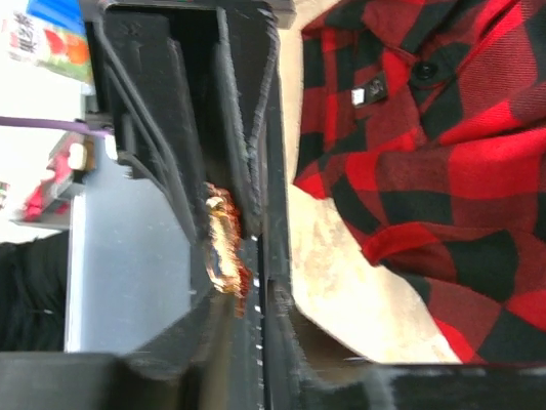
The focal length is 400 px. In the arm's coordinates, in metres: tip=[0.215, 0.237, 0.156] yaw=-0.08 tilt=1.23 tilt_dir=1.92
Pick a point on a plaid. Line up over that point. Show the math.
Plaid: pixel (444, 174)
Where the gripper would land: (420, 292)
Offset right in the image ≈ 0.034 m
Offset up in the image ≈ 0.055 m
Image right, in the arm's axes = (cos(yaw), sin(yaw)) = (cos(-0.08), sin(-0.08)) = (0.997, -0.080)
Image up, in the arm's axes = (-sin(yaw), cos(yaw)) = (0.080, 0.997)
Move = offset right × image right + offset up × image up = 0.034 × (0.997, -0.080) + 0.055 × (0.080, 0.997) = (0.038, 0.052) m
Target = tip + move = (0.215, 0.237) + (0.038, 0.052) = (0.253, 0.289) m
Distance to move = √(0.038² + 0.052²) = 0.064 m
Lined up to begin with (within 0.02 m)? 0.064 ≥ 0.02, so no
